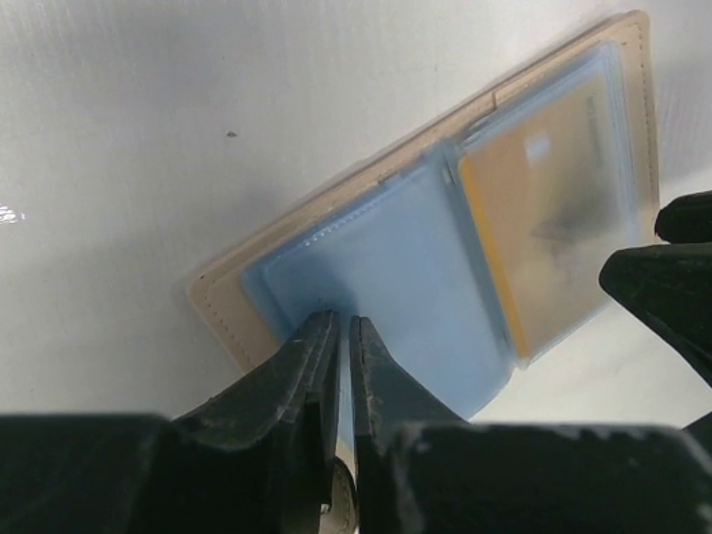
Prompt: distance from camera to pixel (536, 204)?
a. 42 mm
b. 356 mm
c. 174 mm
d. 85 mm
Response: c. 174 mm

Prompt: What's farther from the viewpoint: pixel (340, 160) or pixel (453, 267)?
a. pixel (453, 267)
b. pixel (340, 160)
Response: a. pixel (453, 267)

Prompt: How far into the scene is pixel (356, 182), counting from the camera?
a. 85 mm
b. 145 mm
Response: b. 145 mm

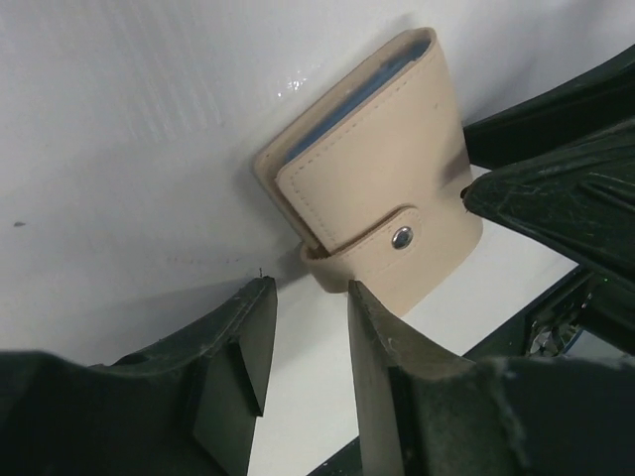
Prompt: distance from camera to pixel (610, 207)?
a. 223 mm
b. 122 mm
Response: b. 122 mm

Prompt: What's farther from the viewpoint: pixel (163, 161) or pixel (427, 161)?
a. pixel (163, 161)
b. pixel (427, 161)
Response: b. pixel (427, 161)

Prompt: How far into the scene is pixel (26, 51), counting from the camera?
a. 87 mm
b. 48 mm
c. 158 mm
Response: a. 87 mm

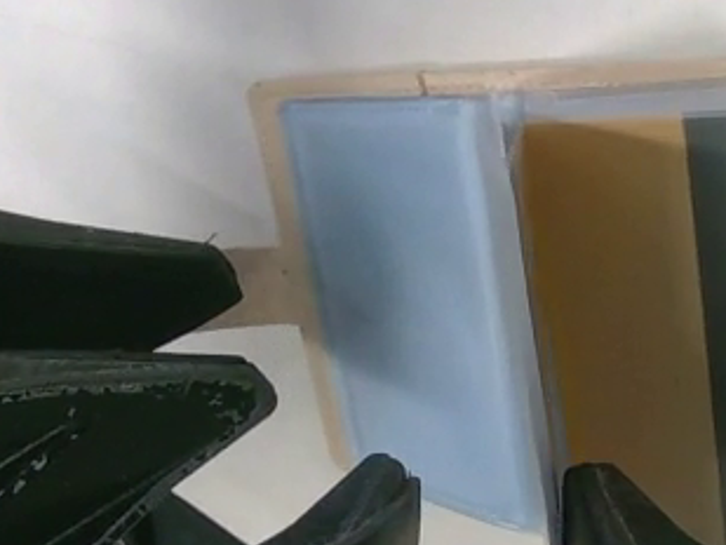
Prompt: distance from camera to pixel (130, 66)?
a. 272 mm
b. 442 mm
Response: a. 272 mm

Prompt: What's farther from the viewpoint: pixel (353, 294) or pixel (167, 95)?
a. pixel (353, 294)
b. pixel (167, 95)
Response: b. pixel (167, 95)

Prompt: How far into the scene is pixel (687, 266), counting from the camera?
a. 585 mm
b. 294 mm
c. 74 mm
d. 148 mm
Response: d. 148 mm

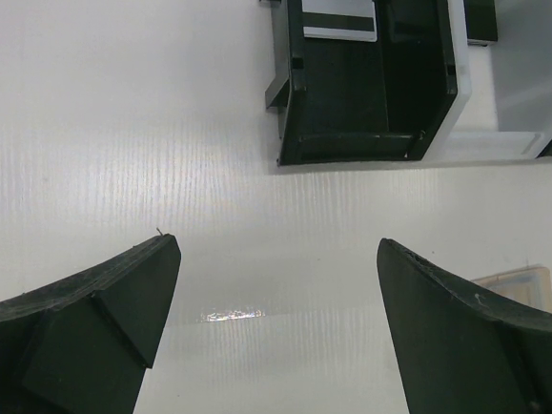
Prompt: distance from camera to pixel (504, 160)?
a. 1001 mm
b. 1696 mm
c. 591 mm
d. 348 mm
Response: d. 348 mm

Prompt: How far into the scene is pixel (24, 127), counting from the camera?
a. 258 mm
b. 414 mm
c. 662 mm
d. 161 mm
Response: a. 258 mm

